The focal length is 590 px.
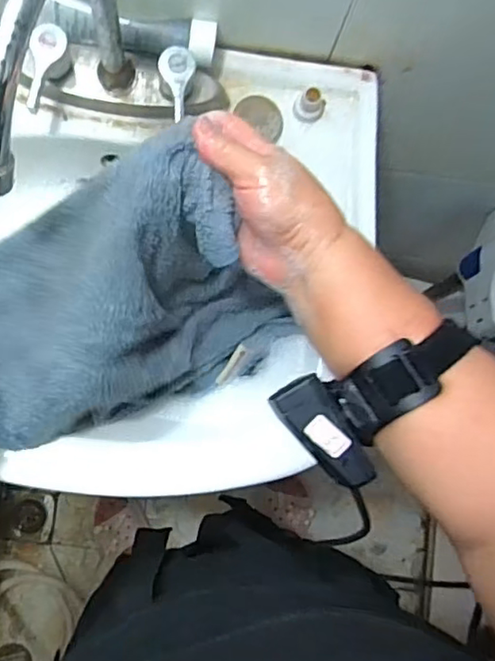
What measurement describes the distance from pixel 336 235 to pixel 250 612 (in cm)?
21.1

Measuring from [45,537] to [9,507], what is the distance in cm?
9.7

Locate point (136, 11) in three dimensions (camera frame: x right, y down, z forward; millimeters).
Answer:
(-90, -253, 480)

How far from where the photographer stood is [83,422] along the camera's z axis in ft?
1.59

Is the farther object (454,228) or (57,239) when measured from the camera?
(454,228)

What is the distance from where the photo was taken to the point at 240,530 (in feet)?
1.74

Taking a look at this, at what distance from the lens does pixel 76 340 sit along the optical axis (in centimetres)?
39.3

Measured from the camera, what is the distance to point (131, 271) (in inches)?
14.79

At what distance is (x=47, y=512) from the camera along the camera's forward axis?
1.17 m

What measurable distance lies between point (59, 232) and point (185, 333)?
135 mm

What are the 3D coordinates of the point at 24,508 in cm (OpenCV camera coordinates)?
(-45.8, 36.4, 115.7)

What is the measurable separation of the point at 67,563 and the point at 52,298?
941 millimetres

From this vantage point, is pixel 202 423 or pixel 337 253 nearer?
pixel 337 253

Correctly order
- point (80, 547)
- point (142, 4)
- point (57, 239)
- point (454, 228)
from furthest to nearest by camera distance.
1. point (80, 547)
2. point (454, 228)
3. point (142, 4)
4. point (57, 239)

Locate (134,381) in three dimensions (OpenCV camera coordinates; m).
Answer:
(-0.084, 0.038, 0.428)

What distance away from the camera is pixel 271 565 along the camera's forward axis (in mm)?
393

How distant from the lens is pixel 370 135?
531mm

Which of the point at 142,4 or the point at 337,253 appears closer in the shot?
the point at 337,253

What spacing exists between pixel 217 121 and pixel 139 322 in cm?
13.6

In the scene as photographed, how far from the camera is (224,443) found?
0.51 m

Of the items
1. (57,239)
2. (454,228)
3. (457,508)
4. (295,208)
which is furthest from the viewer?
(454,228)

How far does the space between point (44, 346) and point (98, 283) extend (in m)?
0.07

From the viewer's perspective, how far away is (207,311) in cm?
50.5
